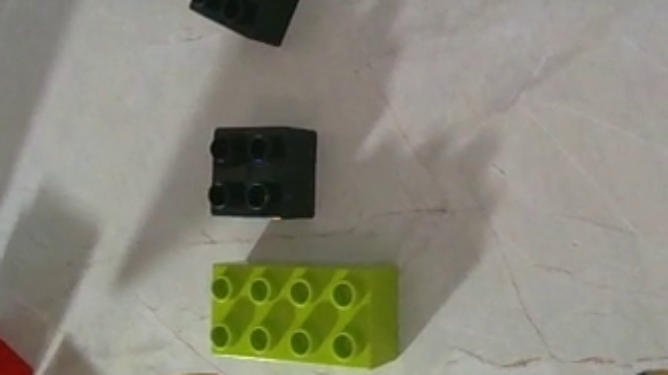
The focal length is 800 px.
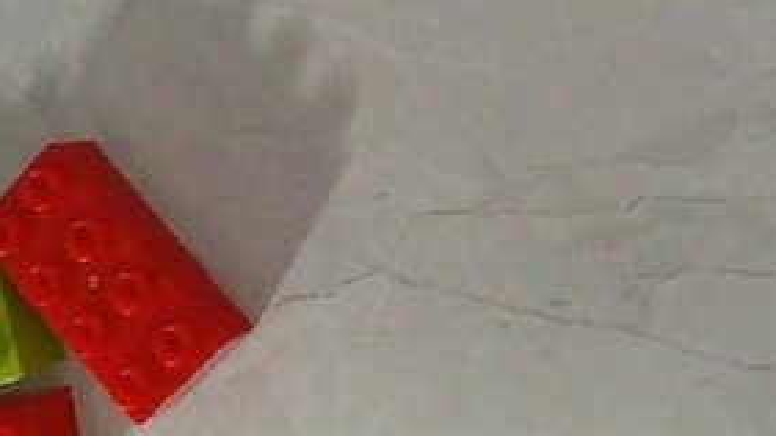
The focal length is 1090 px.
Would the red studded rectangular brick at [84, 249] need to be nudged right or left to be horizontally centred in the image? Right.
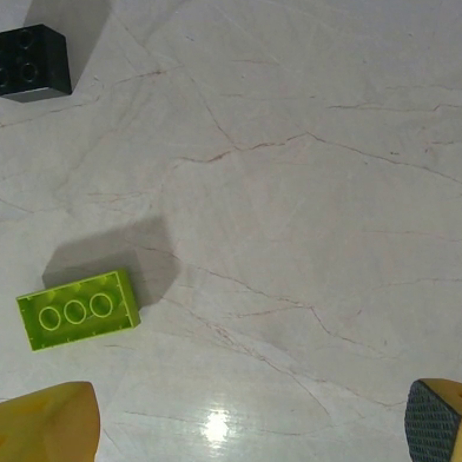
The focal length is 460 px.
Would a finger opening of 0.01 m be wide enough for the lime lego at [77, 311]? No.
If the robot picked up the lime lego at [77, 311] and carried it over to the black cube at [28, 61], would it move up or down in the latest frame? Up.
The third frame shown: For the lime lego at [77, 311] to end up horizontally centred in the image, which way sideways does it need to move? Right.
